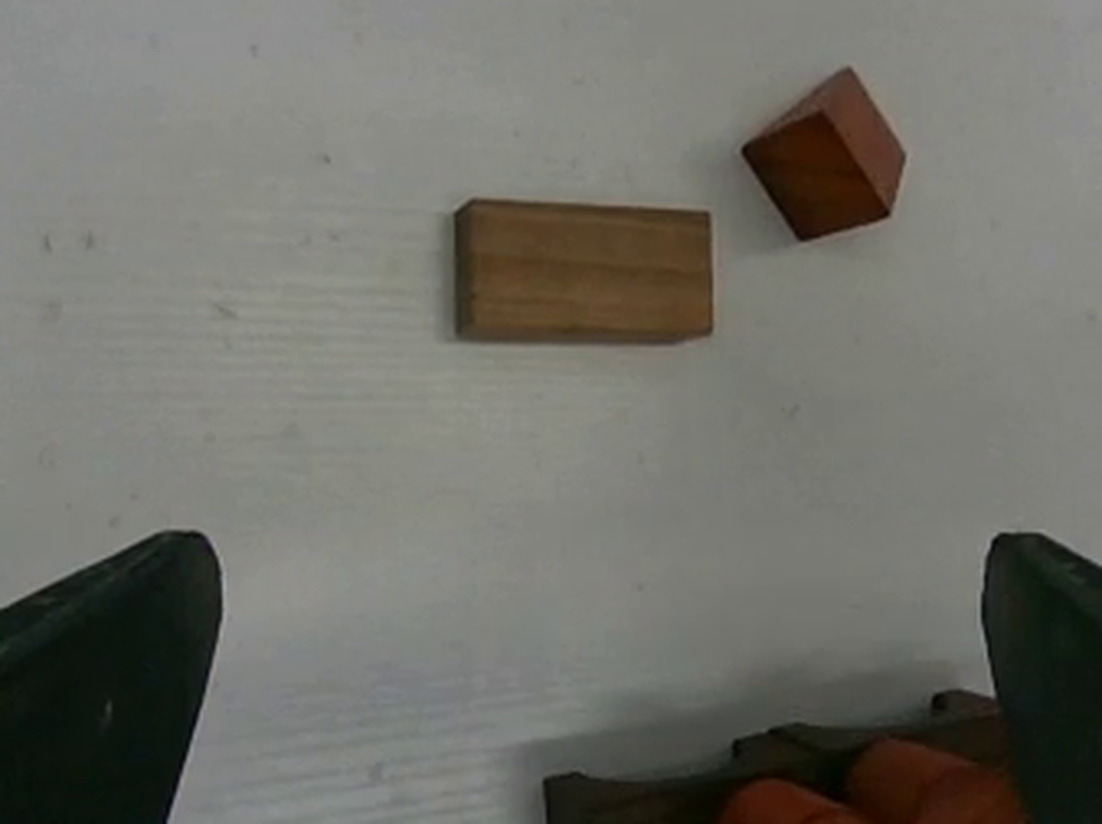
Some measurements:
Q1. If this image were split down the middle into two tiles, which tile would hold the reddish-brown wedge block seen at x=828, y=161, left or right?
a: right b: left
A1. a

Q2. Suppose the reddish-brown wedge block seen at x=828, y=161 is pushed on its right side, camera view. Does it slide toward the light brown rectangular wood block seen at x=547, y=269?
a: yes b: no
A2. a

